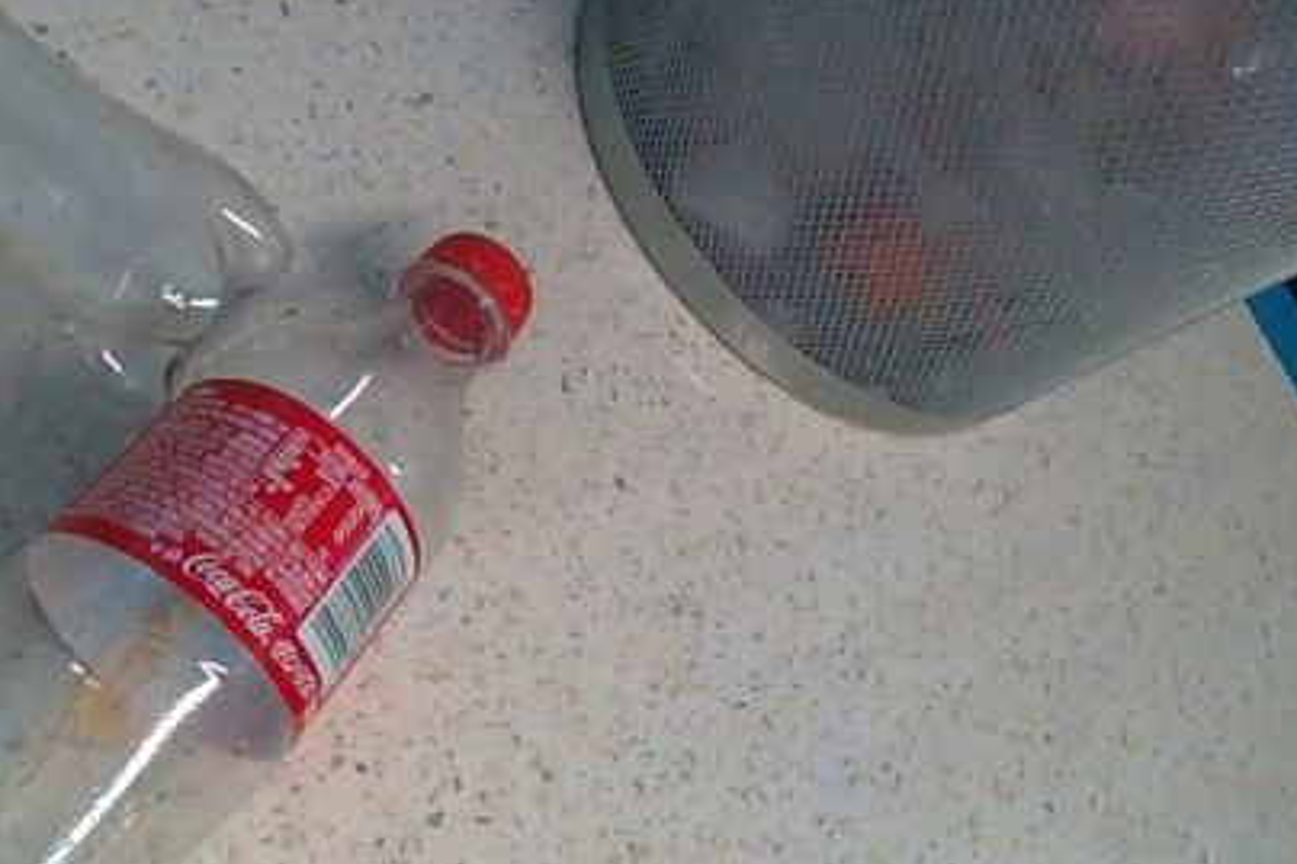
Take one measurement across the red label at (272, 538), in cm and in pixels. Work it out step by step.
Actual span ~ 5.6 cm
Opposite edges: (142, 438), (379, 620)
Span in the image = sqrt((379 - 142)**2 + (620 - 438)**2) = 299 px
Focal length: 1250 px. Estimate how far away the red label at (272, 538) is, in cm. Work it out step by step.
Depth = focal length * actual span / span in the image = 1250 * 5.6 / 299 = 23.4 cm
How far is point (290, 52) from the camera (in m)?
0.35
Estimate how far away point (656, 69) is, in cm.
36.2
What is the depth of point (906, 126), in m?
0.31
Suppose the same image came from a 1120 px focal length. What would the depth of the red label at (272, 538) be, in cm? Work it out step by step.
Depth = focal length * actual span / span in the image = 1120 * 5.6 / 299 = 21.0 cm
